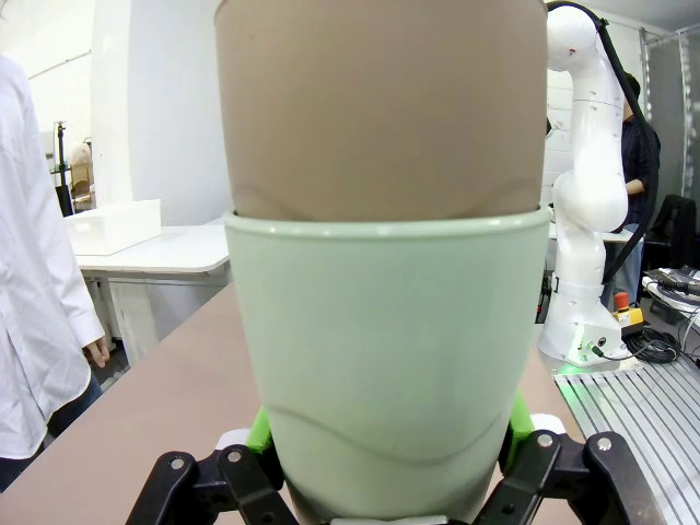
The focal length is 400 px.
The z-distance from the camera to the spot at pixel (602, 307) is 75 cm.
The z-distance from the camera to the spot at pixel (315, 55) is 6 cm.
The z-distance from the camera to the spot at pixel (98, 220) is 117 cm.
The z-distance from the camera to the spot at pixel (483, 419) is 8 cm.
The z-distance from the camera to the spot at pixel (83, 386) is 59 cm.
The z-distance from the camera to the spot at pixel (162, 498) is 7 cm.
